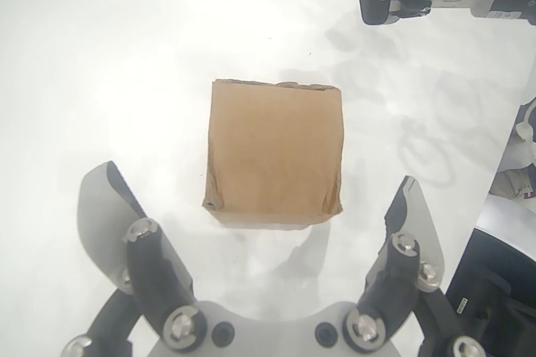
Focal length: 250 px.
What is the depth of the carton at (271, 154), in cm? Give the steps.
True size ≈ 6.8 cm
Edges: (208, 152), (341, 158)
Size in pixels = √((341 − 208)² + (158 − 152)²) = 133 px
Distance from the camera = focal length × true size / size in pixels = 250 × 6.8 / 133 = 12.8 cm
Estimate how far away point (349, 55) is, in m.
0.267
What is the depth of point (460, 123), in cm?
25.3
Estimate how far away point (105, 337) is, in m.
0.066
